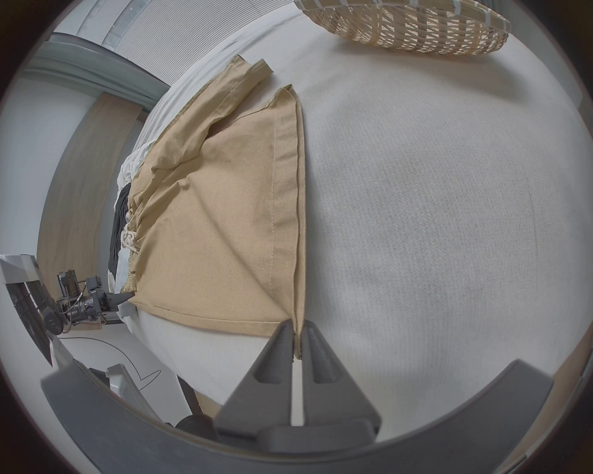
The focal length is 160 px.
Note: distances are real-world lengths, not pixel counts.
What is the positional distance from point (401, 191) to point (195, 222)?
0.205m

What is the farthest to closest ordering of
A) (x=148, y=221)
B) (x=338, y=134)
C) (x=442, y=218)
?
(x=148, y=221)
(x=338, y=134)
(x=442, y=218)

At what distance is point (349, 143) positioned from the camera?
10.6cm

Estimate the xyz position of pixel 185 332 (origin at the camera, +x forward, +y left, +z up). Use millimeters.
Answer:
(175, 153, -131)

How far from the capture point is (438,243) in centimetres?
7.7

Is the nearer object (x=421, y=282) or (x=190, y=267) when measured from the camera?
(x=421, y=282)

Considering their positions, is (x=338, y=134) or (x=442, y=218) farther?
(x=338, y=134)

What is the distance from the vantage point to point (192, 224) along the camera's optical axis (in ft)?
0.567

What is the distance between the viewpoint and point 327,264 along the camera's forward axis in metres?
0.108

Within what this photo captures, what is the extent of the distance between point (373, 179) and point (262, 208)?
8.8cm

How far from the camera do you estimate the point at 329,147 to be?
0.113 meters

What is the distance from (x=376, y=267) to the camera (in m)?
0.093

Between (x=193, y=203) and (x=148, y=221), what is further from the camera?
(x=148, y=221)

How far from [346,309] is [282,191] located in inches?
3.78

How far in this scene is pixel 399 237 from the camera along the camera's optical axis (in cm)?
8.9

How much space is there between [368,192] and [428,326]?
96 millimetres

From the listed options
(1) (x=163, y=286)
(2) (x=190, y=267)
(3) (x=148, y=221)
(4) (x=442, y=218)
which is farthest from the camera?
(3) (x=148, y=221)

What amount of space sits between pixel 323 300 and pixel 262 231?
0.070 m

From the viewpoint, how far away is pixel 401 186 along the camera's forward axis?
8.9 centimetres

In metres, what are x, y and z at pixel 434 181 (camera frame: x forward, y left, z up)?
(0.079, -0.090, 0.036)

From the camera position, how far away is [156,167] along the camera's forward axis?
187 millimetres

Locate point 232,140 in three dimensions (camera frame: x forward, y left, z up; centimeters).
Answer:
(14.8, 6.8, 10.4)

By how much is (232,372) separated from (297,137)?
0.240 metres
